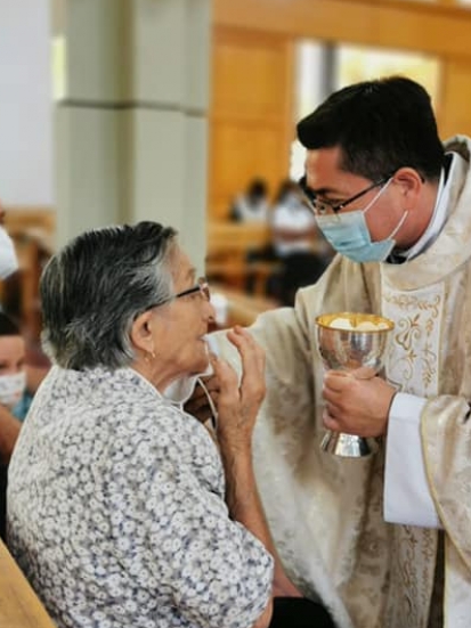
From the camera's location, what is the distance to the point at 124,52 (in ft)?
15.2

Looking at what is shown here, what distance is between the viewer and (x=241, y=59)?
9.47 metres

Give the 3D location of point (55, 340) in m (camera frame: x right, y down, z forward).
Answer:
(-0.28, 0.04, 1.44)

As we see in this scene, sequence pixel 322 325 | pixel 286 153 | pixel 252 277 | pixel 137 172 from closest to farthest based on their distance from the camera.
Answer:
pixel 322 325 < pixel 137 172 < pixel 252 277 < pixel 286 153

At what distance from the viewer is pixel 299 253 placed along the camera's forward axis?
6.76 metres

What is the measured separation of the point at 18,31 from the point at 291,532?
6854 millimetres

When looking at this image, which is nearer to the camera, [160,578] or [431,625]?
[160,578]

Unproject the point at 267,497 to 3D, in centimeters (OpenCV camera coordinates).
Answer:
(7, 41, 205)

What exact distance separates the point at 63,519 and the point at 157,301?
36 cm

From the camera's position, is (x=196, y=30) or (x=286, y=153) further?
(x=286, y=153)

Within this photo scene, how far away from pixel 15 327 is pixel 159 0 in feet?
8.57

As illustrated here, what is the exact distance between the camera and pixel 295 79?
9833 mm

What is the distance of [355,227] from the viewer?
167 cm

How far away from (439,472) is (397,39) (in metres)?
9.24

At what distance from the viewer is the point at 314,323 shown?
2054 mm

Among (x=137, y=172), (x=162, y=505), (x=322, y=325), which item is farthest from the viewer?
(x=137, y=172)

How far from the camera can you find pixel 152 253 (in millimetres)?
1464

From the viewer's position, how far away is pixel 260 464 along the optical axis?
2.06m

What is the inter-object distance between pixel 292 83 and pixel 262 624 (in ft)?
28.9

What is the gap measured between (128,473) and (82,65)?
3711 mm

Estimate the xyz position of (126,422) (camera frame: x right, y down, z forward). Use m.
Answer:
(-0.15, 0.15, 1.30)

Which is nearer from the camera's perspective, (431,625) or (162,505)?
(162,505)

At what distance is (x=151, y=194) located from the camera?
461cm
